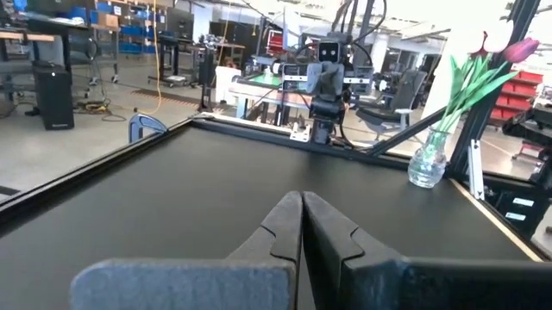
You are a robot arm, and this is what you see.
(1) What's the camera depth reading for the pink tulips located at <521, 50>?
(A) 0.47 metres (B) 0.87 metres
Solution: (A)
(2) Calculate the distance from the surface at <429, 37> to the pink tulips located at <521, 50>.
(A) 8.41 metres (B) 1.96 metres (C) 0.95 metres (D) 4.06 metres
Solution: (D)
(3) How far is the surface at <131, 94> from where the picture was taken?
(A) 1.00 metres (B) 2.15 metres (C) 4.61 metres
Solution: (C)
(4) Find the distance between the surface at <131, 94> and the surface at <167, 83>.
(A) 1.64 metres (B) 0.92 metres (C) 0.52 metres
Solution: (B)
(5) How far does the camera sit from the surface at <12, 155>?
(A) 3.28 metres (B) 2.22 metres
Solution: (B)
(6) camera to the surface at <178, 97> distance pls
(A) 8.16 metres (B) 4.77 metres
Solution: (B)
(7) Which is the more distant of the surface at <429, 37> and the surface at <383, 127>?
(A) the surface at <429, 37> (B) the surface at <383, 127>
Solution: (A)
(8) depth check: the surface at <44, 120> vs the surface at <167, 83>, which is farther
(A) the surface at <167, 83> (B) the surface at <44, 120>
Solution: (A)
